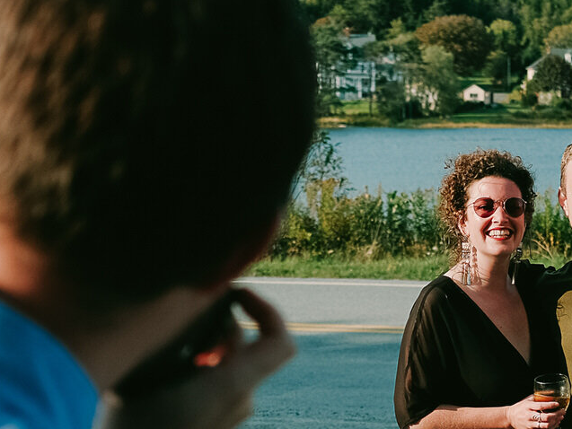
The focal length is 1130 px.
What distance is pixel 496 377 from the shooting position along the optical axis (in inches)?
149

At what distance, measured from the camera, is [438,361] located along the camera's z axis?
12.6ft

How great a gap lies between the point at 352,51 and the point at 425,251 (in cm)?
1914

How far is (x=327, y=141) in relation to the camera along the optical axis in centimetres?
2051

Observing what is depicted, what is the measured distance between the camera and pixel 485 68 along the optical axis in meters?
56.0

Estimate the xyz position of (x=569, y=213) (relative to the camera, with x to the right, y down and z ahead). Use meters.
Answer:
(0.99, -0.01, 3.93)

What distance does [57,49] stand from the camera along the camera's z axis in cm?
85

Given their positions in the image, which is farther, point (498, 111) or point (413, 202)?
point (498, 111)

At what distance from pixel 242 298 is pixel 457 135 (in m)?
47.2

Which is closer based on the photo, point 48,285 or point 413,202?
point 48,285

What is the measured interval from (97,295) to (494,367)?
10.1 ft

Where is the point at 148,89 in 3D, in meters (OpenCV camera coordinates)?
(-0.10, -0.09, 0.83)

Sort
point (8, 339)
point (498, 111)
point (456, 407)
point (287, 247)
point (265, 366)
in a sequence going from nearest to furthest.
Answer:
point (8, 339) < point (265, 366) < point (456, 407) < point (287, 247) < point (498, 111)

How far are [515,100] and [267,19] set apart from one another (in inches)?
2220

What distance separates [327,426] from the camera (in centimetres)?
864

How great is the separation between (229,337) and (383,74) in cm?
4137

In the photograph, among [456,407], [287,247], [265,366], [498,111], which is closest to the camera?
[265,366]

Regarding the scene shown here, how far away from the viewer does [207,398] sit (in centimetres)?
107

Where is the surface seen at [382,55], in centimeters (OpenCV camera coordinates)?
(367, -604, 4340)

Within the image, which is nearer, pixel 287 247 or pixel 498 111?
pixel 287 247

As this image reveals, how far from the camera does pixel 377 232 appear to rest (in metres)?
19.9

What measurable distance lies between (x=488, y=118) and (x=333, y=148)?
1330 inches

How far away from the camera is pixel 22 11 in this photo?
879mm
